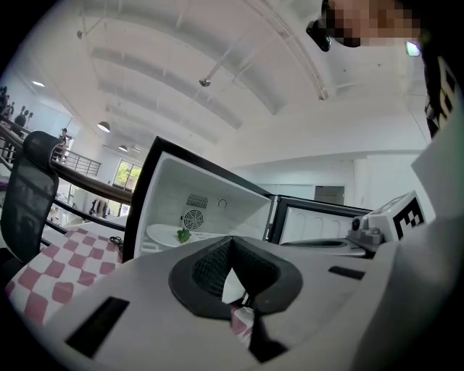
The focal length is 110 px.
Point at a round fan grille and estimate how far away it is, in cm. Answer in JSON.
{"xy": [193, 218], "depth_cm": 40.0}
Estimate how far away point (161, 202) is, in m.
0.338
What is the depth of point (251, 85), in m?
1.871
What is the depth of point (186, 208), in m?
0.395
